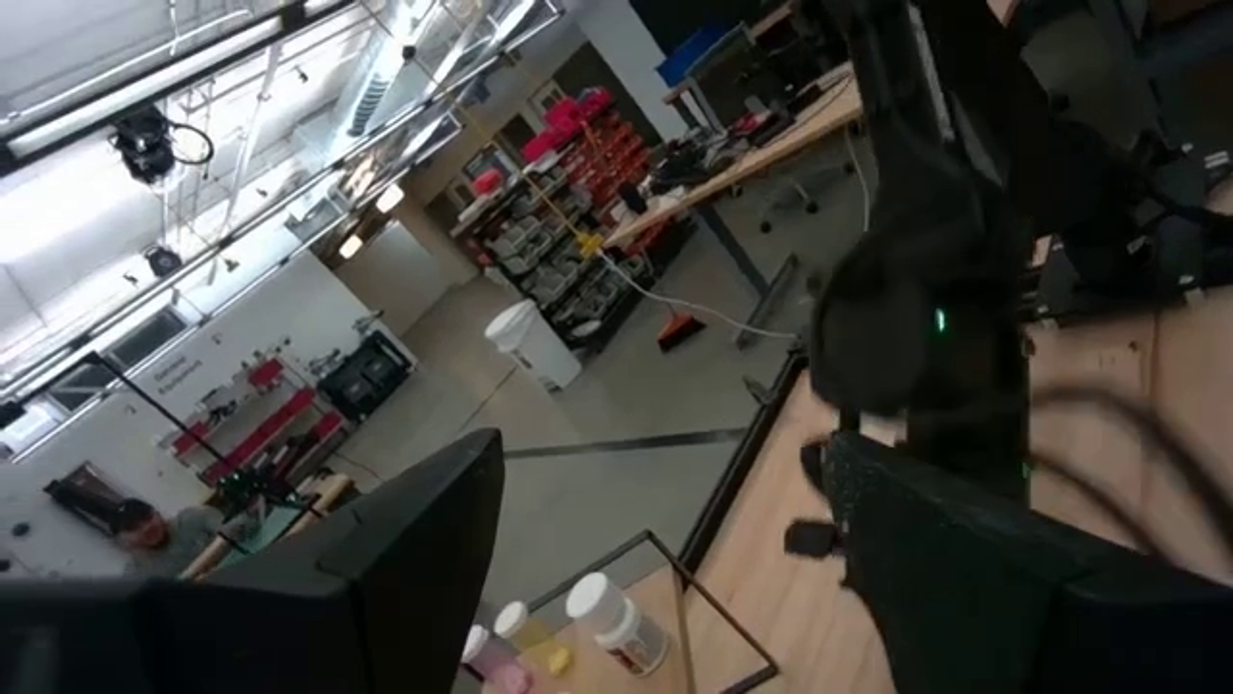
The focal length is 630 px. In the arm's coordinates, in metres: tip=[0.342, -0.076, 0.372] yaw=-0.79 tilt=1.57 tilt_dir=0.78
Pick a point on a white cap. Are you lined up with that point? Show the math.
White cap: pixel (598, 598)
Going straight down, the gripper lands: below the picture
Gap right in the picture ~ -0.146 m
Gap up in the picture ~ 0.216 m
Picture right, in the arm's axes = (cos(yaw), sin(yaw)) = (cos(-0.79), sin(-0.79)) = (0.704, -0.710)
Picture up, in the arm's axes = (-sin(yaw), cos(yaw)) = (0.710, 0.704)
Move = gap right * picture right + gap up * picture up = -0.146 * (0.704, -0.710) + 0.216 * (0.710, 0.704) = (0.051, 0.256) m
New position = tip + move = (0.342, -0.076) + (0.051, 0.256) = (0.393, 0.180) m
Length of the move = sqrt(0.051**2 + 0.256**2) = 0.261 m
Lined up (within 0.02 m)? 0.261 >= 0.02, so no
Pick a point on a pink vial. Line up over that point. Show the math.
Pink vial: pixel (490, 654)
Going straight down, the gripper lands: below the picture
Gap right in the picture ~ -0.264 m
Gap up in the picture ~ 0.257 m
Picture right, in the arm's axes = (cos(yaw), sin(yaw)) = (cos(-0.79), sin(-0.79)) = (0.704, -0.710)
Picture up, in the arm's axes = (-sin(yaw), cos(yaw)) = (0.710, 0.704)
Move = gap right * picture right + gap up * picture up = -0.264 * (0.704, -0.710) + 0.257 * (0.710, 0.704) = (-0.003, 0.368) m
New position = tip + move = (0.342, -0.076) + (-0.003, 0.368) = (0.339, 0.292) m
Length of the move = sqrt((-0.003)**2 + 0.368**2) = 0.368 m
Lined up already (within 0.02 m)? 0.368 >= 0.02, so no
